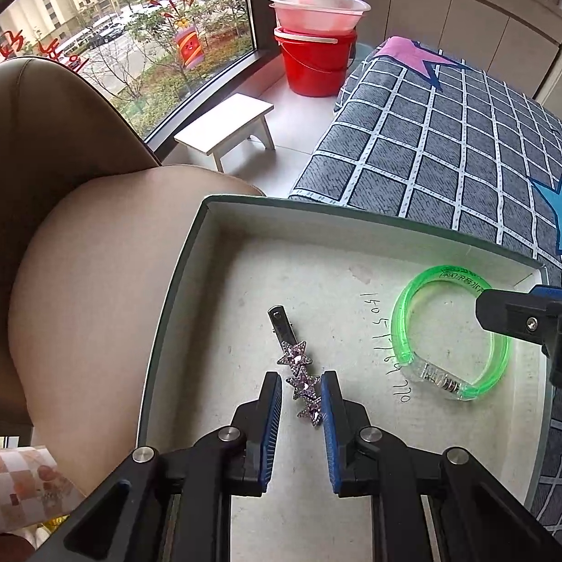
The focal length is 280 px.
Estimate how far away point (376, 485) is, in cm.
6.4
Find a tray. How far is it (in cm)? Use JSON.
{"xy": [251, 254], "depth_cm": 16.5}
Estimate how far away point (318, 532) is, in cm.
12.0
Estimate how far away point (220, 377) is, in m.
0.146
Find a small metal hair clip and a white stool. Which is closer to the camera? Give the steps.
Small metal hair clip: pixel (305, 384), depth ≈ 13.7 cm
White stool: pixel (239, 117), depth ≈ 71.4 cm
Comparison: 13.7 < 71.4
Closer: small metal hair clip
